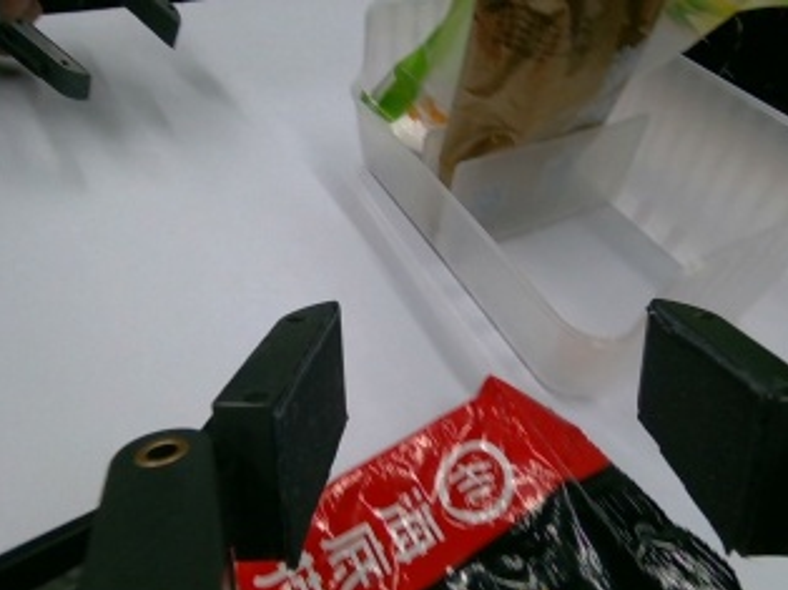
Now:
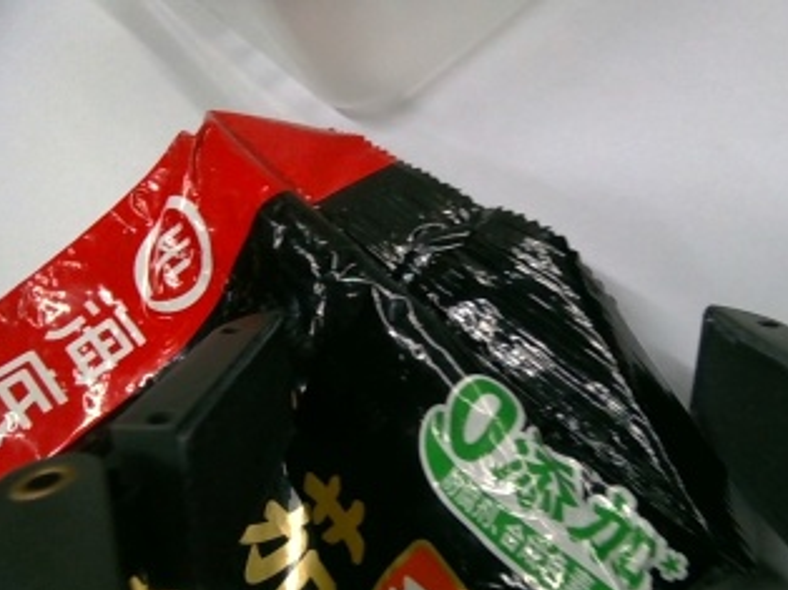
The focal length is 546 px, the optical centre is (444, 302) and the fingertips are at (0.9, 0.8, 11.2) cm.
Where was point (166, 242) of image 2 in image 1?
[469, 468]
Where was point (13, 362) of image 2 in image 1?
[357, 529]
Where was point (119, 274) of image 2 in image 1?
[425, 479]
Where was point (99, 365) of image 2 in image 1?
[412, 548]
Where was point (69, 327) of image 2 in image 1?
[389, 510]
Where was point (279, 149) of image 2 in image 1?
[545, 428]
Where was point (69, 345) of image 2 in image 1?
[390, 525]
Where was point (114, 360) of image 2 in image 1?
[422, 548]
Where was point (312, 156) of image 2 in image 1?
[562, 439]
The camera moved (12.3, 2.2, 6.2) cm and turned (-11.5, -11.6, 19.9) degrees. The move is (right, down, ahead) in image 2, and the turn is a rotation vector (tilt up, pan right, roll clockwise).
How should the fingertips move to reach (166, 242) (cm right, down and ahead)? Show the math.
Match in image 1: (469, 468)
Lens distortion: small
With the camera's turn undone = (469, 468) rotated by (11.5, 11.6, -19.9) degrees = (615, 322)
Disparity in x = 615 - 166 = 449 px
Pixels from centre = 615 - 444 = 171 px
Depth = (focal length * move right - pixels from centre * move ahead) / disparity = (546 * 12.3 - 171 * 6.2) / 449 = (6715.8 - 1060.2) / 449 = 5655.6 / 449 = 12.6 cm
Right of the camera = (x - centre x) * depth / focal length = (166 - 444) * 12.6 / 546 = -6.4 cm
Down from the camera = (y - centre y) * depth / focal length = (242 - 302) * 12.6 / 546 = -1.4 cm
From the fingertips = (right, down, depth) - fingertips = (-6.4, -1.4, 12.6) - (0.9, 0.8, 11.2) = (-7.3, -2.2, 1.4) cm
Between the fingers? no
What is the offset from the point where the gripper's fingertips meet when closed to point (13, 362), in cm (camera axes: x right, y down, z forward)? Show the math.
Match in image 1: (357, 529)
Lens distortion: small
With the camera's turn undone = (357, 529) rotated by (11.5, 11.6, -19.9) degrees = (528, 407)
Disparity in x = 528 - 13 = 515 px
Pixels from centre = 528 - 444 = 84 px
Depth = (focal length * move right - pixels from centre * move ahead) / disparity = (546 * 12.3 - 84 * 6.2) / 515 = (6715.8 - 520.8) / 515 = 6195 / 515 = 12.0 cm
Right of the camera = (x - centre x) * depth / focal length = (13 - 444) * 12.0 / 546 = -9.5 cm
Down from the camera = (y - centre y) * depth / focal length = (362 - 302) * 12.0 / 546 = 1.3 cm
From the fingertips = (right, down, depth) - fingertips = (-9.5, 1.3, 12.0) - (0.9, 0.8, 11.2) = (-10.4, 0.5, 0.8) cm
Between the fingers? no
